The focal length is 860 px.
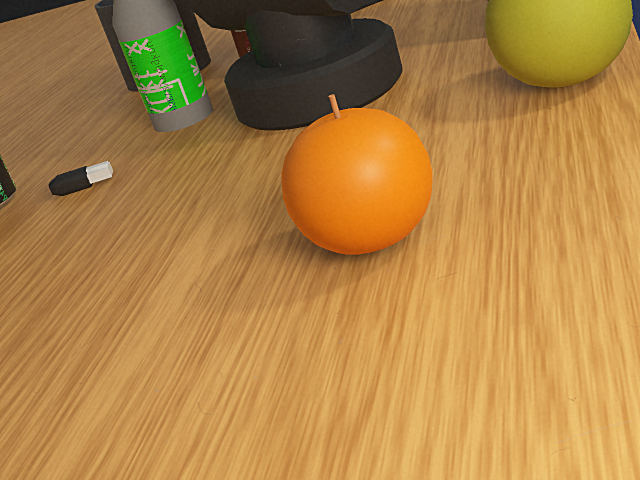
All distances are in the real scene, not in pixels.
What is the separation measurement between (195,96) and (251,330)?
0.310m

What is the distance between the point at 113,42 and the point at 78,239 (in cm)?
30.4

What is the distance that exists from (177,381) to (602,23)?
0.285 meters

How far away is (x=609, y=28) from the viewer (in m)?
0.450

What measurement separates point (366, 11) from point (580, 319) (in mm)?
536

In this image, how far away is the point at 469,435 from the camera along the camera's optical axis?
0.266 m

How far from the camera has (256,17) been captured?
0.552m

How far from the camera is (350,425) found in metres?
0.286

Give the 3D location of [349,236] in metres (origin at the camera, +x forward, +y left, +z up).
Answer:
(0.359, -0.012, 0.001)

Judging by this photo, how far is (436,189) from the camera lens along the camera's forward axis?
422 mm

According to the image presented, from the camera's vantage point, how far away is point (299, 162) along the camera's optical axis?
1.182ft

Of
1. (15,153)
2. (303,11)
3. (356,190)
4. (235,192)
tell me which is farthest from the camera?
(15,153)

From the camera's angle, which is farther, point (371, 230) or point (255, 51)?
point (255, 51)

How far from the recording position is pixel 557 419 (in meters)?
0.261

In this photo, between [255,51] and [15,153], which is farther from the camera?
[15,153]

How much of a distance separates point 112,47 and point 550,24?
0.434 metres

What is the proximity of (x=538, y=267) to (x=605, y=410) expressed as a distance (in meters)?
0.088

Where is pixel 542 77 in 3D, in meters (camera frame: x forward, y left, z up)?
(0.469, -0.122, 0.089)

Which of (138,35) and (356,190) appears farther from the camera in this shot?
(138,35)

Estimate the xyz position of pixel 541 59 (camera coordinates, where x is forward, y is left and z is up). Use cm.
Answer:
(45.9, -11.8, 9.6)

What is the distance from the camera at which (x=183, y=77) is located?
2.020 feet

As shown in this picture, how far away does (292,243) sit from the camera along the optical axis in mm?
415

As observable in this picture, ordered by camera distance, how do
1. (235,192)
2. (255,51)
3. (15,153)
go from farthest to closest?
1. (15,153)
2. (255,51)
3. (235,192)
